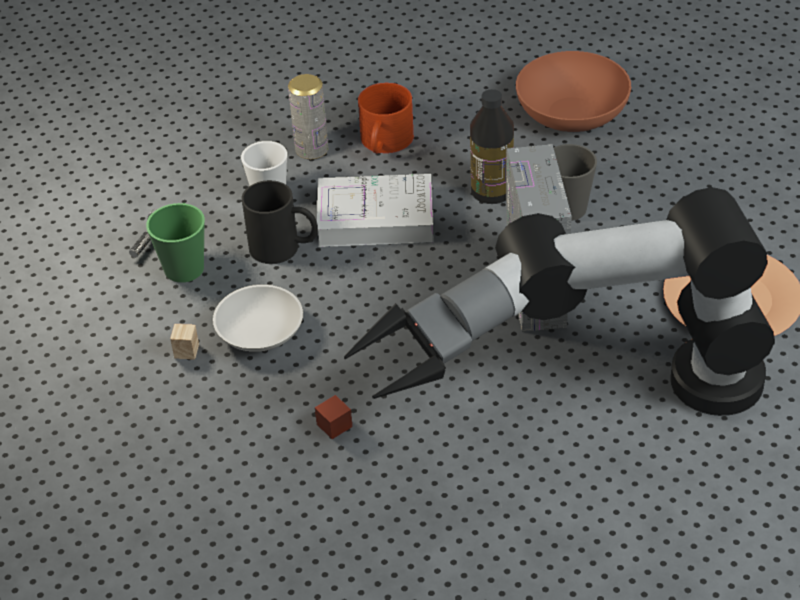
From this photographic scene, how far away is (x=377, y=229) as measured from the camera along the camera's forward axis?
2400 millimetres

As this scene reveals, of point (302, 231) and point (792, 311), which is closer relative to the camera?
point (792, 311)

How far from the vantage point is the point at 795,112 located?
260.3 centimetres

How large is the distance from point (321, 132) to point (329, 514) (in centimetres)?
72.0

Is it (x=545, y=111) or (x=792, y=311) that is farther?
(x=545, y=111)

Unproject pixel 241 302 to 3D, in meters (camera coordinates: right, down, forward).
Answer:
(-0.227, 0.004, 2.320)

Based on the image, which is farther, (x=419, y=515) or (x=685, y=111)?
(x=685, y=111)

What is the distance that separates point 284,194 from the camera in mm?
2386

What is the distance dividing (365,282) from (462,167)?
295 mm

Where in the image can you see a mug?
(273,222)

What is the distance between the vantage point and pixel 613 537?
6.603 ft

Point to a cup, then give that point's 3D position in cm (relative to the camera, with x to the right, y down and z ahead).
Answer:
(265, 162), at (-20.7, -21.2, 249.1)

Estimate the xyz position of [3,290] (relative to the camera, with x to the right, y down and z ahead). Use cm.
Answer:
(-58.4, -1.4, 238.3)

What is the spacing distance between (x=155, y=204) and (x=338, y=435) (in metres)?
0.57

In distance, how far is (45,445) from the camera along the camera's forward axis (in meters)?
2.16

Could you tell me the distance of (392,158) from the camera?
256.3 centimetres

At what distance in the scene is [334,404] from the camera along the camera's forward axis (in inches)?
84.48

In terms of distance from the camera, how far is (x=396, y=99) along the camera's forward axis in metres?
2.60

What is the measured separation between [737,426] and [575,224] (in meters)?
0.45
